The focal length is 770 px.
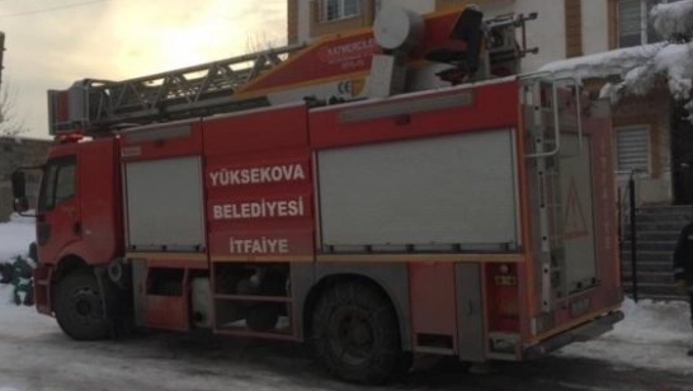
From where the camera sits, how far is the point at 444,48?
730 cm

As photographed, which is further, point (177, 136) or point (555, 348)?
point (177, 136)

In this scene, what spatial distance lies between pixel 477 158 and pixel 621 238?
7283 millimetres

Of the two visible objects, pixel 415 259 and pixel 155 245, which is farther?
pixel 155 245

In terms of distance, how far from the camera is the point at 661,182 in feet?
54.4

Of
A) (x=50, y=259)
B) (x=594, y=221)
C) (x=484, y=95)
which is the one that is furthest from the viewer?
(x=50, y=259)

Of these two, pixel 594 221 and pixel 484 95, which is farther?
pixel 594 221

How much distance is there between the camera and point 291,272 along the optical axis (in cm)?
761

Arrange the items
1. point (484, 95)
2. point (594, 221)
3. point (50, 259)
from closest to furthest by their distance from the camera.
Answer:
point (484, 95) → point (594, 221) → point (50, 259)

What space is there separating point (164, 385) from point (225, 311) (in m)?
1.16

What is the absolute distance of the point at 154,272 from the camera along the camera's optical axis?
8.99 meters

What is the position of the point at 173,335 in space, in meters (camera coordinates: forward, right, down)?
(10.22, -2.33, 1.88)

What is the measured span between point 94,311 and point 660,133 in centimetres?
1241

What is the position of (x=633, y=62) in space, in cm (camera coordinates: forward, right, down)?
(1456, 533, -246)

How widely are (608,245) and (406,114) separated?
2625 mm

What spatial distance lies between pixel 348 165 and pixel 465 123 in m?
1.25

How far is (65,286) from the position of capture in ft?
32.6

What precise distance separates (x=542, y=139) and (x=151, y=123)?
212 inches

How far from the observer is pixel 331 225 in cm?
728

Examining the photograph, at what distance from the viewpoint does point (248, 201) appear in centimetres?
786

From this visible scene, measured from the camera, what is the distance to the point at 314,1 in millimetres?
22724

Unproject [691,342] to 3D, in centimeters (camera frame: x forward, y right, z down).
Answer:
(900, 395, 169)

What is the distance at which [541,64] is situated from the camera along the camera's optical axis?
61.7ft
